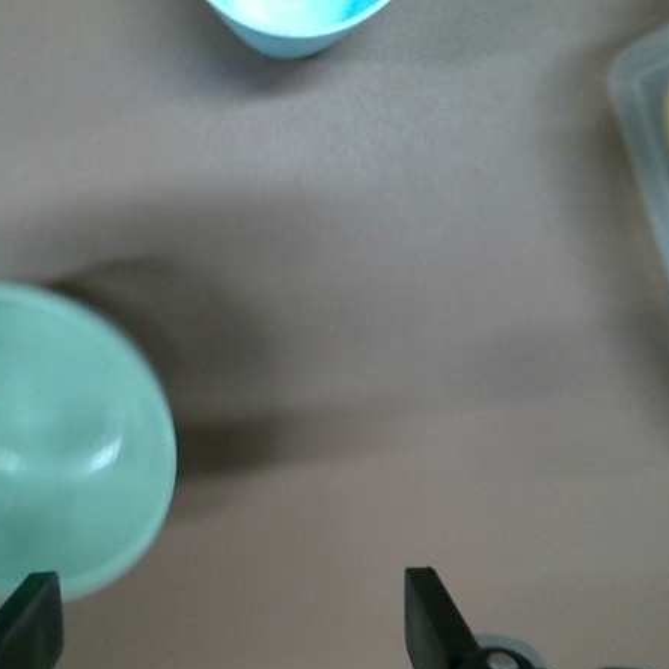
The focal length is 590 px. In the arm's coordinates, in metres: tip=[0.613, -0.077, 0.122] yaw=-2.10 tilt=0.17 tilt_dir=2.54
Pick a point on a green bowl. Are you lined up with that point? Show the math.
Green bowl: pixel (3, 440)
Spot straight below the gripper: (251, 413)
Offset right in the image ≈ -0.119 m
Offset up in the image ≈ -0.010 m
Image right, in the arm's axes = (cos(yaw), sin(yaw)) = (cos(-2.10), sin(-2.10)) = (-0.505, -0.863)
Image up, in the arm's axes = (-sin(yaw), cos(yaw)) = (0.863, -0.505)
Move = offset right · image right + offset up · image up = -0.119 · (-0.505, -0.863) + (-0.010) · (0.863, -0.505) = (0.051, 0.108) m
Target = tip + move = (0.613, -0.077) + (0.051, 0.108) = (0.664, 0.031) m
Distance to move = √(0.051² + 0.108²) = 0.119 m
Lined up (within 0.02 m)? 0.119 ≥ 0.02, so no
